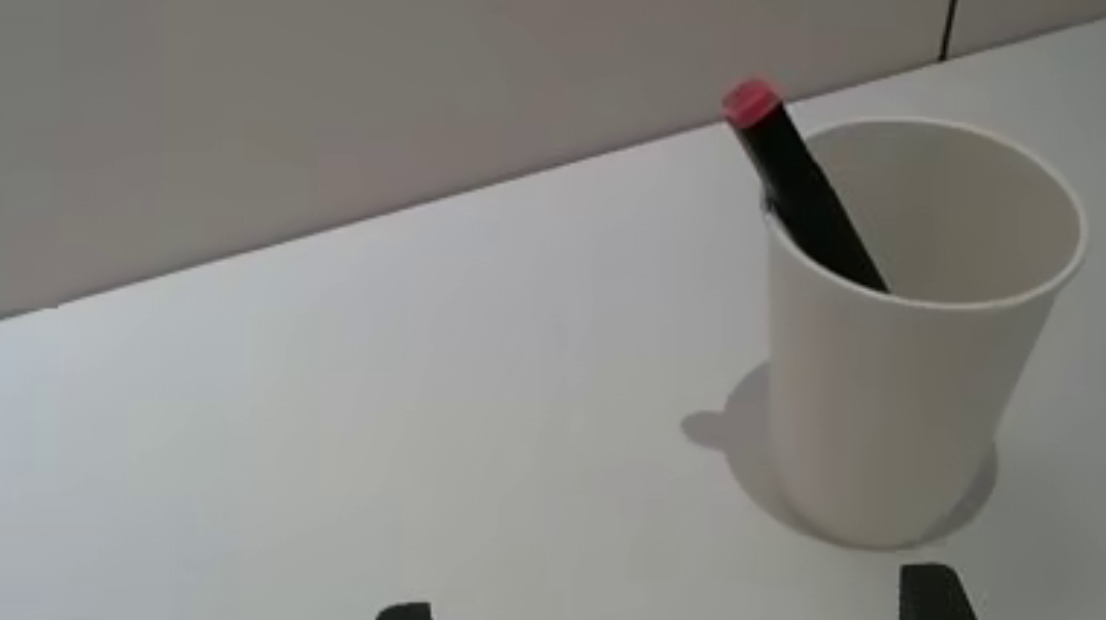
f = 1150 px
camera depth of the pen holder at (892, 385) - 30.3cm
estimated width of the pen holder at (892, 385) - 7.4cm
object length the pen holder at (892, 385) - 12.9cm
